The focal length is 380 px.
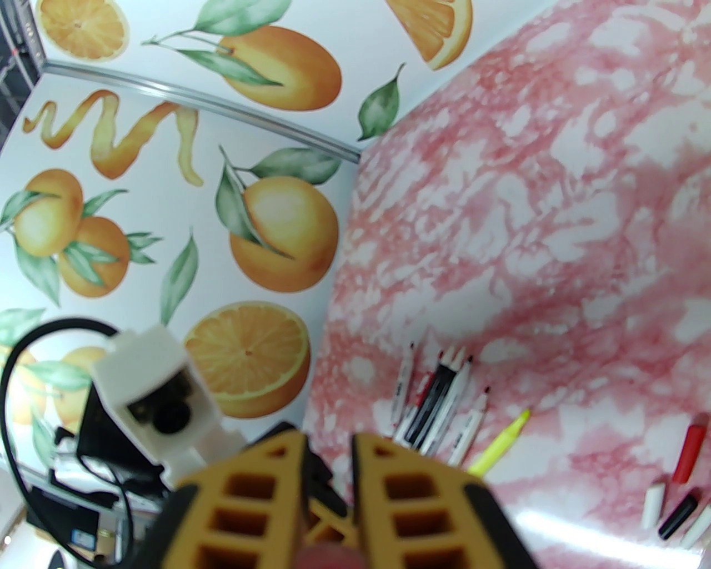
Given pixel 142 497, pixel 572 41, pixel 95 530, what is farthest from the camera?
pixel 95 530

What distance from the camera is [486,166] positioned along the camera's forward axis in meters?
0.419

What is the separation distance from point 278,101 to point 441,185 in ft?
1.561

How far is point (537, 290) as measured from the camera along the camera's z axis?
30.3 centimetres

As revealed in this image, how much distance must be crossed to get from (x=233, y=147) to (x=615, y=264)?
2.682ft

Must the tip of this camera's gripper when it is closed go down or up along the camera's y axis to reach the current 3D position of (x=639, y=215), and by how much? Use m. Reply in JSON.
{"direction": "up", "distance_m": 0.090}

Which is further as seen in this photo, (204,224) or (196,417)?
(204,224)

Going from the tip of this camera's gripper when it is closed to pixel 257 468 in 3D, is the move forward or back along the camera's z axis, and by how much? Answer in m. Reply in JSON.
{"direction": "back", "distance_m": 0.022}

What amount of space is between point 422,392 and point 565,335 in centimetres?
18.4

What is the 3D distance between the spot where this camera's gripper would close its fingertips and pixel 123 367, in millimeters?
85

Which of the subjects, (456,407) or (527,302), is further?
(456,407)

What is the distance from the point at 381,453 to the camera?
7.7 centimetres

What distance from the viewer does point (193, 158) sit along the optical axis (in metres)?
0.796

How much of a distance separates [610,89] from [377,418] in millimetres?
500

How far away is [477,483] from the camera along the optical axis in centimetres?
5.9

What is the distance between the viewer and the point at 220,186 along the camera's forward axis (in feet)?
2.679

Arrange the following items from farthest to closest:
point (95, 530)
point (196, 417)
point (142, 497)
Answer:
point (95, 530), point (142, 497), point (196, 417)

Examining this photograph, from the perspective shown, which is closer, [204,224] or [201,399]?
[201,399]

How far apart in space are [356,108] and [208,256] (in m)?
0.461

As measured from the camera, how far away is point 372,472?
0.218 ft

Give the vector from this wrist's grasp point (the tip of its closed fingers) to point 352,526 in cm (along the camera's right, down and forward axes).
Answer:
(0.5, 5.1, 2.6)

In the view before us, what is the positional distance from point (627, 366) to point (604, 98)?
247 mm

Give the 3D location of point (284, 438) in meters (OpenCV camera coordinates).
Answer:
(-0.012, 0.041, 0.082)

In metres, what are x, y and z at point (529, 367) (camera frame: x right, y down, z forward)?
(0.173, 0.088, 0.286)

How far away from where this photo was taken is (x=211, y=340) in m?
0.778

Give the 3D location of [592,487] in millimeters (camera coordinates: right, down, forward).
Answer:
(191, 162, 179)

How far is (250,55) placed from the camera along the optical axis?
63.4cm
